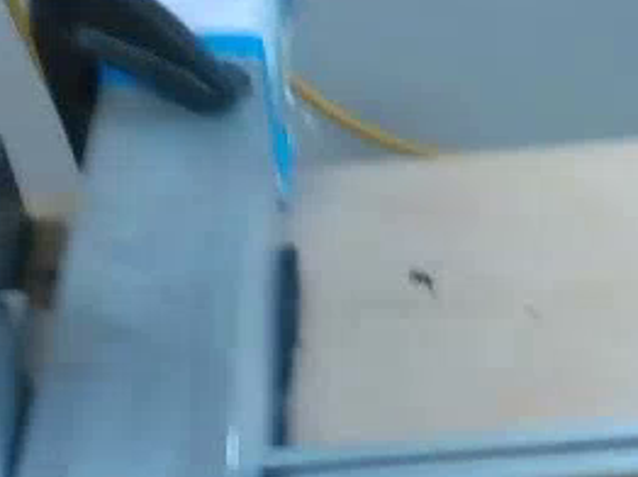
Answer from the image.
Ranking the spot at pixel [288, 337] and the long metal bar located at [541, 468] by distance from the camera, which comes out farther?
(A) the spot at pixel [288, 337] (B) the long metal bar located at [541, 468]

(A) the spot at pixel [288, 337]

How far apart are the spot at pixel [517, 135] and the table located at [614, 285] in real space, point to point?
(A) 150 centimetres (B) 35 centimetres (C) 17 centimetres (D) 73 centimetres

(D) 73 centimetres

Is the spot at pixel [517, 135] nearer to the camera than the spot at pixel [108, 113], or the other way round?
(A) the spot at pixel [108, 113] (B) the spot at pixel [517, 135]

(A) the spot at pixel [108, 113]

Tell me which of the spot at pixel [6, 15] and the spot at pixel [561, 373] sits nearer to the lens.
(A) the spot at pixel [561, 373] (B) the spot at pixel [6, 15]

(A) the spot at pixel [561, 373]

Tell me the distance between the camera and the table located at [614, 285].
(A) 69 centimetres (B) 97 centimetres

(A) 69 centimetres

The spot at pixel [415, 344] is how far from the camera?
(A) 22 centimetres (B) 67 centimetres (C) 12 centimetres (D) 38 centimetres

(B) 67 centimetres

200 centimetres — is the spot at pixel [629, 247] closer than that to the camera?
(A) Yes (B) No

(A) Yes

